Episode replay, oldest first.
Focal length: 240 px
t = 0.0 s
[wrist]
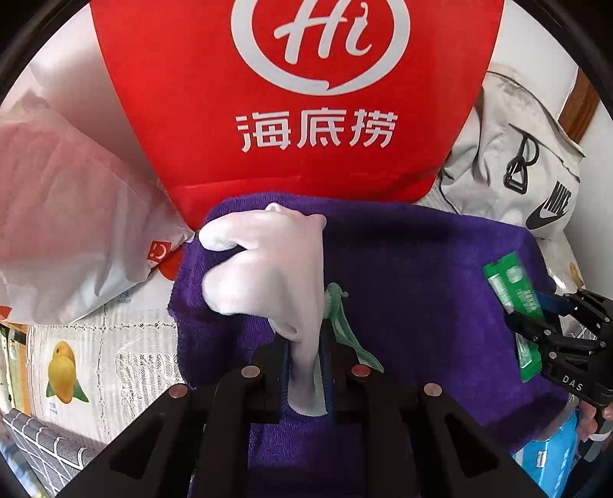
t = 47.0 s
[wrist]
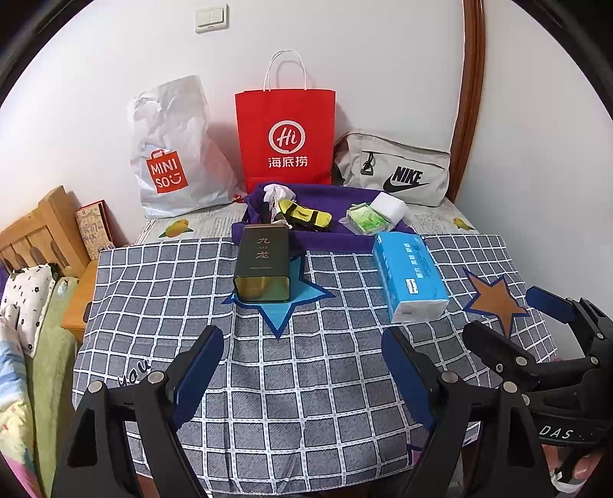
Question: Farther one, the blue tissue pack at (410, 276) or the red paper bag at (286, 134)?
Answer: red paper bag

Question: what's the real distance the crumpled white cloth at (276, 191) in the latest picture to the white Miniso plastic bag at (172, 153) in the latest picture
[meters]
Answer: 0.242

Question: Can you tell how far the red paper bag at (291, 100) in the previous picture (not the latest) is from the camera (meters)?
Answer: 0.101

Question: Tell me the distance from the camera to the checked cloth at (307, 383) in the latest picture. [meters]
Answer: 0.267

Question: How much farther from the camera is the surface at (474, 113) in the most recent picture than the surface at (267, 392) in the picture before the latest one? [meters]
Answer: 0.442

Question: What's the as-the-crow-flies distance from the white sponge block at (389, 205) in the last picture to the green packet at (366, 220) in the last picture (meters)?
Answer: 0.068

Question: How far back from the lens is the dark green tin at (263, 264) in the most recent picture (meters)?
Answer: 0.327

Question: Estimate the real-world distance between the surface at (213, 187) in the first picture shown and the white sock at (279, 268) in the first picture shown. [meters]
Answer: 0.091

